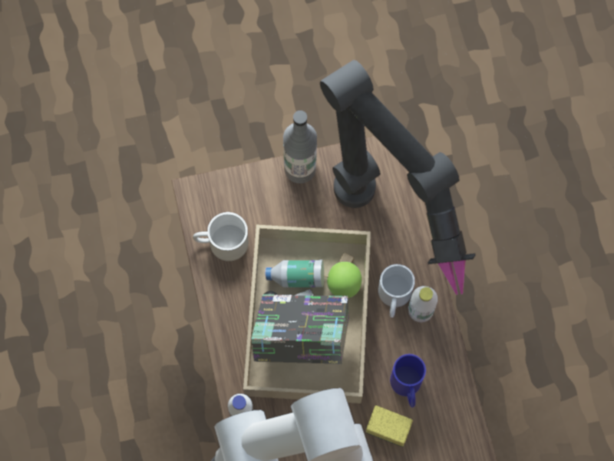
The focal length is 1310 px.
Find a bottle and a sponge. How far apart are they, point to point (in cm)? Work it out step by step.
Bottle: at (297, 273), depth ~ 295.9 cm
Sponge: at (389, 426), depth ~ 287.5 cm
Difference across the image ~ 38.7 cm
Depth difference = 295.9 - 287.5 = 8.4 cm
Straight-line distance = sqrt(difference across the image**2 + depth difference**2) = sqrt(38.7**2 + 8.4**2) = 39.6 cm
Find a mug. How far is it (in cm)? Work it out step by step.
Pixel: (226, 237)
Edges: (211, 222), (242, 253)
Span in the image = sqrt((242 - 211)**2 + (253 - 222)**2) = 44 px
True span ~ 10.3 cm
Distance from the camera = focal length * true span / span in the image = 1310 * 10.3 / 44 = 306.7 cm
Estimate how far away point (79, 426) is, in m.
3.56
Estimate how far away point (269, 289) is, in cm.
301.4
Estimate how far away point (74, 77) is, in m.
3.90
